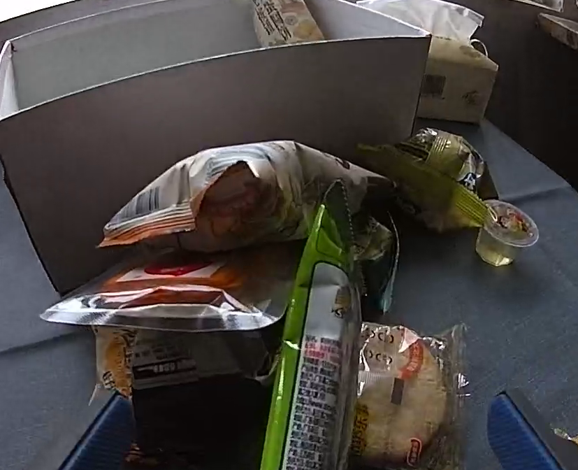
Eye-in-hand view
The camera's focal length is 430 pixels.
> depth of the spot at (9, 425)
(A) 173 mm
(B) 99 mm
A
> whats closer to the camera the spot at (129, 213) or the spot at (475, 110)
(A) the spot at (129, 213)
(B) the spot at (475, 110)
A
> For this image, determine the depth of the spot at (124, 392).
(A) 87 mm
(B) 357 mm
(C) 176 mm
C
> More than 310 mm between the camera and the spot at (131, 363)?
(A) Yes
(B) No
B
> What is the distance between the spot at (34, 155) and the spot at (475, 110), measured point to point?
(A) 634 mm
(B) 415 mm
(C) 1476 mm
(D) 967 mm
B
